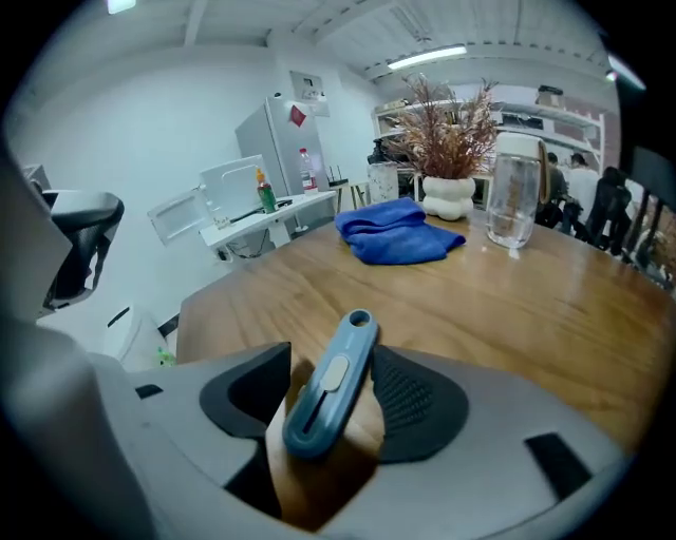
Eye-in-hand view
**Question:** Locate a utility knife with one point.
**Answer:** (329, 384)

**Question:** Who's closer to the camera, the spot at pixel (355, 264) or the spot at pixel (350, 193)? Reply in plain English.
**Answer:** Going with the spot at pixel (355, 264).

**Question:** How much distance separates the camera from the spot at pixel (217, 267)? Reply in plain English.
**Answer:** The camera is 144.5 centimeters from the spot at pixel (217, 267).

